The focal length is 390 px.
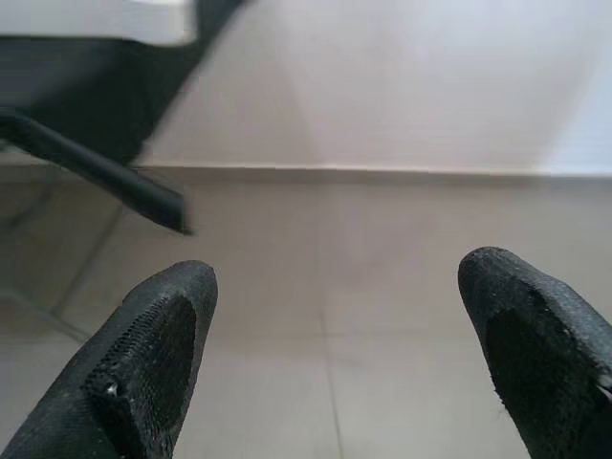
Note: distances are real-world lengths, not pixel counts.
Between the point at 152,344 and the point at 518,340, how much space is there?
0.222 feet

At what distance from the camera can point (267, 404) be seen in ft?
2.776

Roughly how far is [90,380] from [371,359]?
89.9 cm

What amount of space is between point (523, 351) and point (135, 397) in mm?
69

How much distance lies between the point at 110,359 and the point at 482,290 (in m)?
0.076

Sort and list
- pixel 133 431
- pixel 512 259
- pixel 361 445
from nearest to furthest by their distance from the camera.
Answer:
pixel 133 431 < pixel 512 259 < pixel 361 445

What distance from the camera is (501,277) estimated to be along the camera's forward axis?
0.270 ft

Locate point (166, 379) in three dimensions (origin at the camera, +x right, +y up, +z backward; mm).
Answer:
(-25, -28, -70)

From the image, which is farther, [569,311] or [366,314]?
[366,314]

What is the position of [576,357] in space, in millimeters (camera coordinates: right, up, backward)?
(43, -21, -61)

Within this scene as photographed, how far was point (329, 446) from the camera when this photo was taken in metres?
0.796

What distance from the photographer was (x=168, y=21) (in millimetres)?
368

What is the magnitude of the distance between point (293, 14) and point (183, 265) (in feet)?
3.256

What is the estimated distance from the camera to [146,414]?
0.063m

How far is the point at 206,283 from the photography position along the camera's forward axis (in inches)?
3.63

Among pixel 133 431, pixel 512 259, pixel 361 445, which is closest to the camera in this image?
pixel 133 431

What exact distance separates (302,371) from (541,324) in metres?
0.876

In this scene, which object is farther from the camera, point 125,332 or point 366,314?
point 366,314

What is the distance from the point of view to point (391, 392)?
33.60 inches

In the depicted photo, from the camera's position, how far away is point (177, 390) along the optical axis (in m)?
0.074

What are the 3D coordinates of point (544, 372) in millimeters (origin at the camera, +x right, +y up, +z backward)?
(41, -26, -67)

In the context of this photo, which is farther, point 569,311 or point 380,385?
point 380,385

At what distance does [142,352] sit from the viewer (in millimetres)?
64
